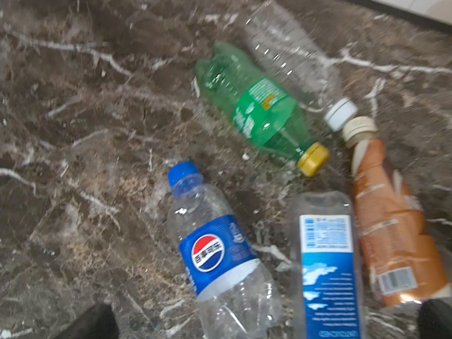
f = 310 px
(1) To guide a person at the camera from the blue cap at x=185, y=170 to the green bottle at x=256, y=104, do I say go right or left?
A. left
B. right
Solution: B
(2) To push the blue cap at x=185, y=170 away from the green bottle at x=256, y=104, should I put my hand on the left or right side of the blue cap at x=185, y=170, as seen from the camera?
A. right
B. left
Solution: A
